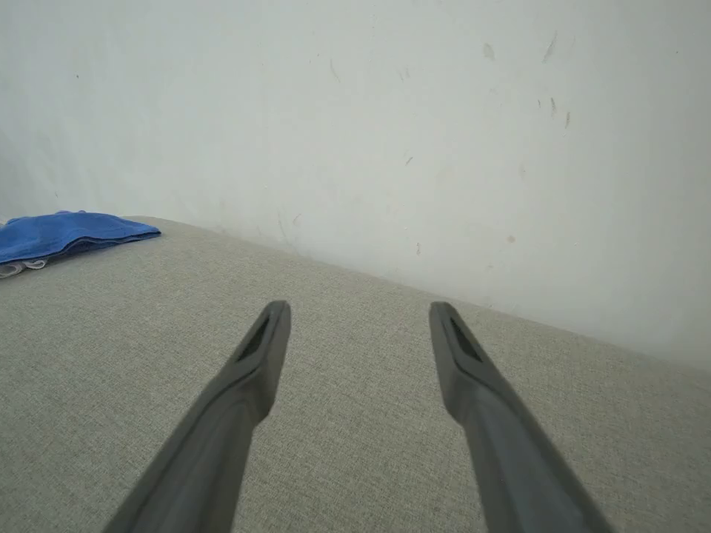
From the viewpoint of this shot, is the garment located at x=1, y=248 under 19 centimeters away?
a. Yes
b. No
b
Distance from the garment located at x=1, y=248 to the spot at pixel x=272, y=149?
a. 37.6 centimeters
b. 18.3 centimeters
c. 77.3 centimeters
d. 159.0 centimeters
a
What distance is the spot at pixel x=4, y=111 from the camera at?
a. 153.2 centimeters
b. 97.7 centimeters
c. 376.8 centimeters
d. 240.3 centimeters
b
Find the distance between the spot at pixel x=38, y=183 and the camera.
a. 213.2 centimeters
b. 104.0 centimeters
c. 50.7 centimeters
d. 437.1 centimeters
b
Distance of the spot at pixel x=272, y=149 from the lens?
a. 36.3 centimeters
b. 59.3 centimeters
b
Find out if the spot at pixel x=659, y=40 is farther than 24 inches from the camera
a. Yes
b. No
b
